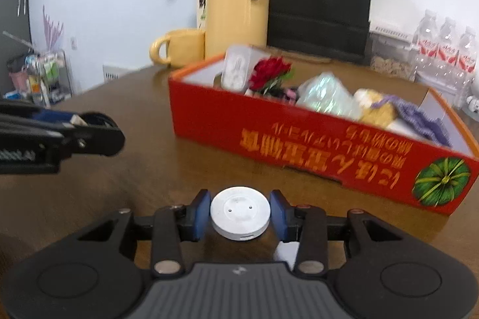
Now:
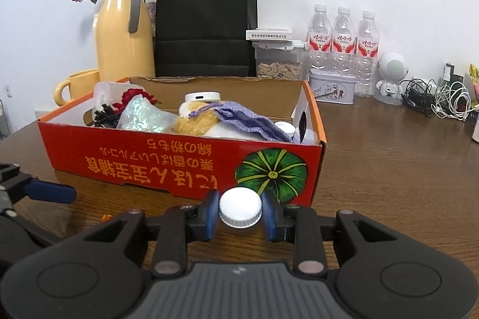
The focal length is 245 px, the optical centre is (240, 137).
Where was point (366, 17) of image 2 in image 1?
[468, 32]
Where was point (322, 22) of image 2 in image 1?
[429, 28]
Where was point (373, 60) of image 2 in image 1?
[468, 75]
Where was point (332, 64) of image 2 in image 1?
[434, 70]
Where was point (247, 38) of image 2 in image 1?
[370, 30]
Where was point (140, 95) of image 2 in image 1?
[329, 75]
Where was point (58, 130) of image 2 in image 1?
[207, 94]
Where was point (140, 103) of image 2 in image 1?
[335, 83]
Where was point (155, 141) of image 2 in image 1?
[356, 130]
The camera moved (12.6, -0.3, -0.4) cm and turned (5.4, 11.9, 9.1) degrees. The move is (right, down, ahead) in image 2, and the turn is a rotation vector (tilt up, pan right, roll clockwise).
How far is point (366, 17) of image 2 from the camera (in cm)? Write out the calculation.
In image 1: (468, 32)
Lens distortion: too large to triangulate
Estimated depth ≈ 50.5 cm
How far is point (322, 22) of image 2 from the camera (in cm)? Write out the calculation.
In image 1: (429, 28)
Lens distortion: too large to triangulate
Estimated depth ≈ 54.5 cm
